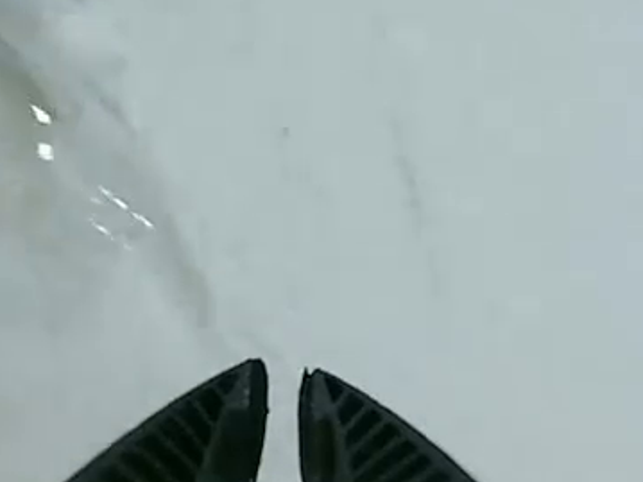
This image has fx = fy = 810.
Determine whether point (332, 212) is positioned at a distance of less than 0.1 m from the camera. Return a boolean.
false
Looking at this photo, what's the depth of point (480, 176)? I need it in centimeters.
28.4
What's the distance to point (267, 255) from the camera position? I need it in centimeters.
24.2
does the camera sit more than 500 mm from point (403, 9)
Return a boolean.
false
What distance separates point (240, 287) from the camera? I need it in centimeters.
23.4
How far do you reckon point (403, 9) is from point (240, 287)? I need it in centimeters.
12.6
